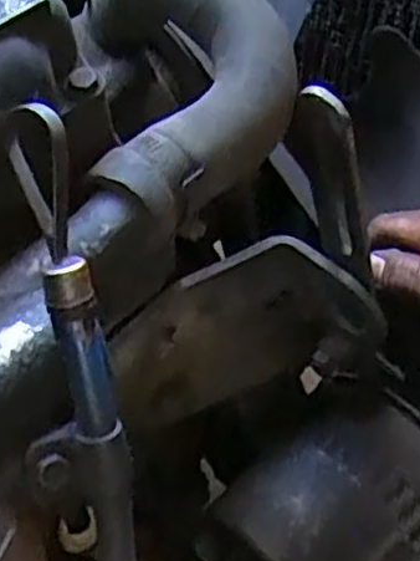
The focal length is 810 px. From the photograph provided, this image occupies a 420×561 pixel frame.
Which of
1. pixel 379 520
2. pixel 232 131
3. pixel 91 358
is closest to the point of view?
pixel 91 358

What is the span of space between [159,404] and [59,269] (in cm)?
20.9

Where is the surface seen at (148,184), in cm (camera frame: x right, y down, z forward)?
(-2.3, -3.5, 29.6)

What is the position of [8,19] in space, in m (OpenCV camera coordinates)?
(-0.069, -0.089, 0.266)

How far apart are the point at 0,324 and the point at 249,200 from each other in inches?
8.01

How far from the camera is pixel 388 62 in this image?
0.48 m

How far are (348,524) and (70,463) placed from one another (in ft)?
0.63

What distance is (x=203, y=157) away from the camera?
307 mm

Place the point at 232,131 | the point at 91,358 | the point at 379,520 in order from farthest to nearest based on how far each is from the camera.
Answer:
the point at 379,520 → the point at 232,131 → the point at 91,358

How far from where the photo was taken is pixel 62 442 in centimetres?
26.5

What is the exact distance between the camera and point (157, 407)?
44.2cm

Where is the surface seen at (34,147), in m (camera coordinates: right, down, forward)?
(-0.054, -0.041, 0.245)

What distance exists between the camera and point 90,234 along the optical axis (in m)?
0.29

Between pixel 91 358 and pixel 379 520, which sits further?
pixel 379 520

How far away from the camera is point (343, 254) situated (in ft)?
1.30

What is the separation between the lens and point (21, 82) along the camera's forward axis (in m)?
0.27

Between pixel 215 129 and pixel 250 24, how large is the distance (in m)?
0.05

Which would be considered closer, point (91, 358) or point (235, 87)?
point (91, 358)

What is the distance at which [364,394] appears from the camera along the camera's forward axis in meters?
0.44

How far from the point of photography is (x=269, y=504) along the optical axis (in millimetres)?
425

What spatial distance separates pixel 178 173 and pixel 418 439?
211 mm

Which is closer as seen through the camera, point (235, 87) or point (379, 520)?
point (235, 87)

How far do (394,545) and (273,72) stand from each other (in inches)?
9.28
